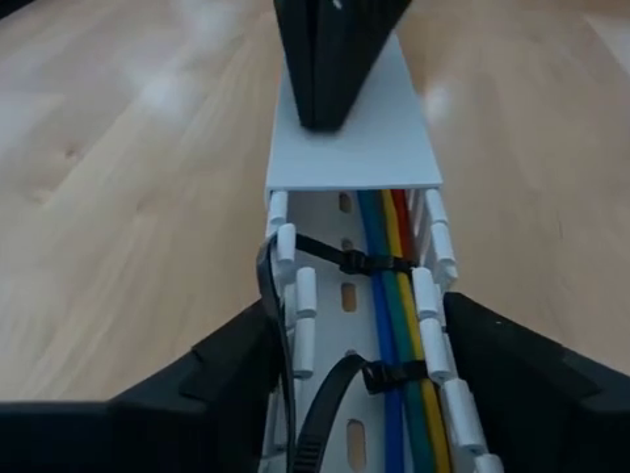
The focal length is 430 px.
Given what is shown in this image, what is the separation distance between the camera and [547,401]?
0.064 meters

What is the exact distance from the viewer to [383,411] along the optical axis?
4.71 inches

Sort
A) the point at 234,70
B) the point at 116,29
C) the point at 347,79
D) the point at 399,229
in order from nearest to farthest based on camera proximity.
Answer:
the point at 347,79
the point at 399,229
the point at 234,70
the point at 116,29

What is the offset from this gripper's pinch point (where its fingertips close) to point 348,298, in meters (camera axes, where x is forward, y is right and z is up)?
(0.037, -0.002, -0.001)

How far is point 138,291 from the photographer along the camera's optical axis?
155mm

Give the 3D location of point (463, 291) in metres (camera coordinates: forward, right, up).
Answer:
(0.149, 0.053, -0.019)

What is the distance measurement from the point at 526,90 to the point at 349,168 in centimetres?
18.3

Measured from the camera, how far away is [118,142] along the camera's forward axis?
22.1 centimetres

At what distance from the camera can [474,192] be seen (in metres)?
0.185

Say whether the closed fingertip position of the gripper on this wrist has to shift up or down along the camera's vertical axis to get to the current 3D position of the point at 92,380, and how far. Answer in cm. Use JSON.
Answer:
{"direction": "down", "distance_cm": 2.4}

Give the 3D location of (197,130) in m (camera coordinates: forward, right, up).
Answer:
(0.226, -0.062, 0.056)

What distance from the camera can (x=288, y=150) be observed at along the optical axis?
0.410 ft

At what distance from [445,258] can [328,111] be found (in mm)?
55

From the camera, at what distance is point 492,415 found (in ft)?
0.264

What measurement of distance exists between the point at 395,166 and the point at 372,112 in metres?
0.028

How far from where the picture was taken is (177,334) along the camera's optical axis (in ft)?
0.467

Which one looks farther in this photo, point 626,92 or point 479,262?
point 626,92

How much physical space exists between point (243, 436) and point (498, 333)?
5.1cm

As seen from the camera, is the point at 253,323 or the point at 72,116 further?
the point at 72,116

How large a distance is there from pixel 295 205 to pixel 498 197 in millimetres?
88

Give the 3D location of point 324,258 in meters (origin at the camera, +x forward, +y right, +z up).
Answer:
(0.153, 0.004, -0.008)

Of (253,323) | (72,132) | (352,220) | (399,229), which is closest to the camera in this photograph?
(253,323)

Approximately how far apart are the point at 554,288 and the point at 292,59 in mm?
119

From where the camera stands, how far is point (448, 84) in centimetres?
25.2

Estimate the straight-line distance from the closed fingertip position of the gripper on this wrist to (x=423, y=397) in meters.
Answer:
0.029

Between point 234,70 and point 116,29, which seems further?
point 116,29

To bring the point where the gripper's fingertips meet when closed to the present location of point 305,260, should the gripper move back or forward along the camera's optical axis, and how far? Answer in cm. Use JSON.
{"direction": "forward", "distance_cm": 4.9}
